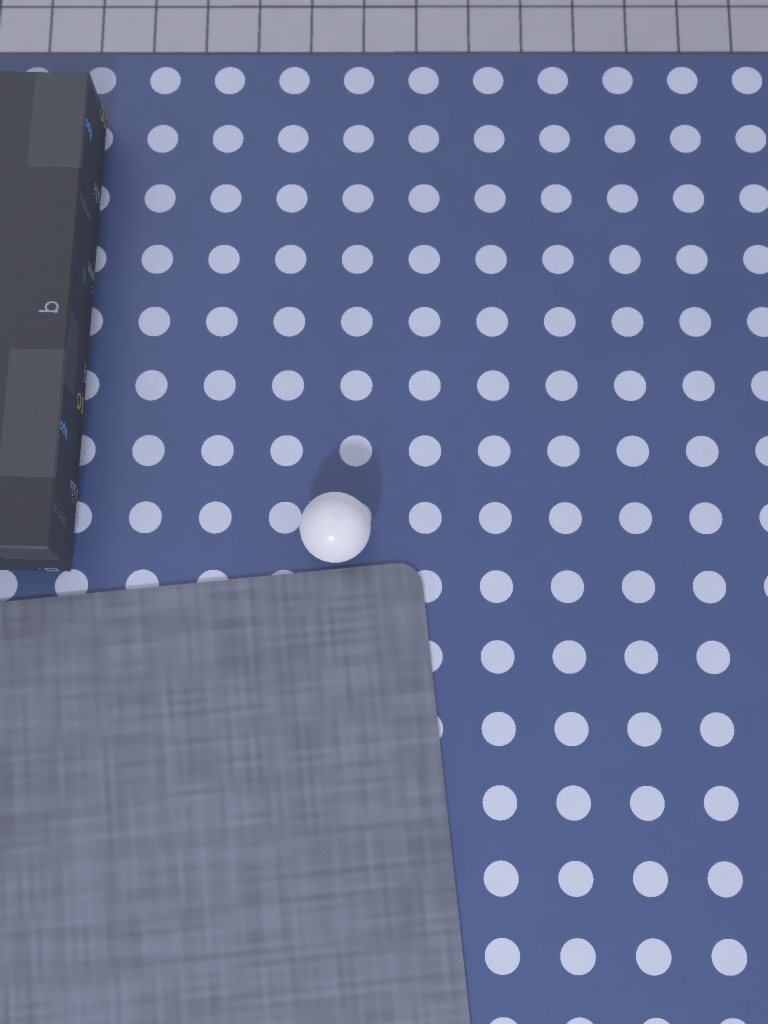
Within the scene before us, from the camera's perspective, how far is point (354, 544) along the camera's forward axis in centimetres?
52.0

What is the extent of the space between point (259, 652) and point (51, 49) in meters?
0.96

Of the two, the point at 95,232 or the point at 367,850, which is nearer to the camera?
the point at 367,850

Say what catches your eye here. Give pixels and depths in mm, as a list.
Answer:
- ball [335, 527]: 516 mm

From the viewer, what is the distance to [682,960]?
502mm

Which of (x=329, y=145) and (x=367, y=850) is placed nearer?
(x=367, y=850)

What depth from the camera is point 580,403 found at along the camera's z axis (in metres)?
0.55

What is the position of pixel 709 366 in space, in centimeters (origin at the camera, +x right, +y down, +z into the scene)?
(12.1, -5.4, 55.6)

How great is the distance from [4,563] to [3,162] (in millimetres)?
145

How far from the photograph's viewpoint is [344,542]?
0.52m

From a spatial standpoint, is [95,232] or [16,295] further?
[95,232]

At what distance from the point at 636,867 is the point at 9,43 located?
3.500 feet

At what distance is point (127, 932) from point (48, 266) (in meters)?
0.23

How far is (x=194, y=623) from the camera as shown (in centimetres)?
53.1

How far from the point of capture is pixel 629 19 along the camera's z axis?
1.33m

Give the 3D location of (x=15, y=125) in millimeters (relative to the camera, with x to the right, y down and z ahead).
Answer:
(-134, -141, 544)

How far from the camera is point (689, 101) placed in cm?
58.5

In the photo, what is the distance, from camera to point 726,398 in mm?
553
